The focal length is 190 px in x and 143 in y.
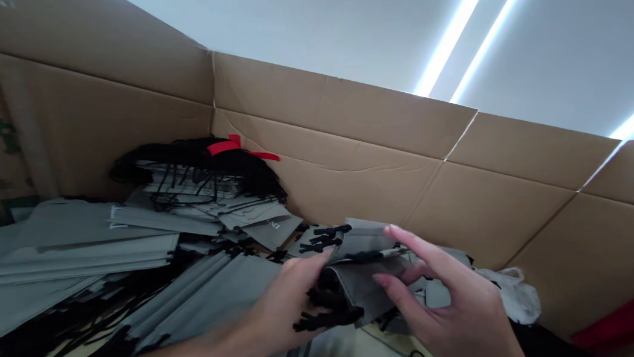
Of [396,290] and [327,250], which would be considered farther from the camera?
[327,250]

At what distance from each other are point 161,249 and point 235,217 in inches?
5.48

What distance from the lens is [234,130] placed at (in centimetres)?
64.7

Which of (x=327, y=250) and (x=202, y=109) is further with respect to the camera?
(x=202, y=109)

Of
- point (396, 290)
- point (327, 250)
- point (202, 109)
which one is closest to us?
point (396, 290)

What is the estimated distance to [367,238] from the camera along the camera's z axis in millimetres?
228

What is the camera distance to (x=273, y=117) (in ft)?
1.959

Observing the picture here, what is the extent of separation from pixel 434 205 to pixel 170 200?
0.701m

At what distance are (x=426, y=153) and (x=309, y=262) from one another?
50.4 centimetres

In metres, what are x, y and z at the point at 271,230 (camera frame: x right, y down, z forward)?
(-0.120, 0.186, 0.514)

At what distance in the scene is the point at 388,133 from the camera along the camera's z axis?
0.523 m

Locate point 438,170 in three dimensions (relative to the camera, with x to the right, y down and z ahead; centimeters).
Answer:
(36.0, -3.2, 51.8)

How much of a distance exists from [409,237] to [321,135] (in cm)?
49.1

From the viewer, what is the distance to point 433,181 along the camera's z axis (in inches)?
20.97

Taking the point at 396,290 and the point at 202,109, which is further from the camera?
the point at 202,109

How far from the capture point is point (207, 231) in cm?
42.0

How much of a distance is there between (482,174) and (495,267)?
425 millimetres

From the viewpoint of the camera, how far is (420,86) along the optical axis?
59.0 centimetres

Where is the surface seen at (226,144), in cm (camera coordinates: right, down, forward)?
(-25.3, -12.6, 58.9)

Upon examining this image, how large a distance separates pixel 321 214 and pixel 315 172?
0.200 meters

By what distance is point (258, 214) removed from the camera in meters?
0.503

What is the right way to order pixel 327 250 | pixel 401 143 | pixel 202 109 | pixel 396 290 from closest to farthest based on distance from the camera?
1. pixel 396 290
2. pixel 327 250
3. pixel 401 143
4. pixel 202 109

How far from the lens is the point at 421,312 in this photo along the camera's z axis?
0.137 metres
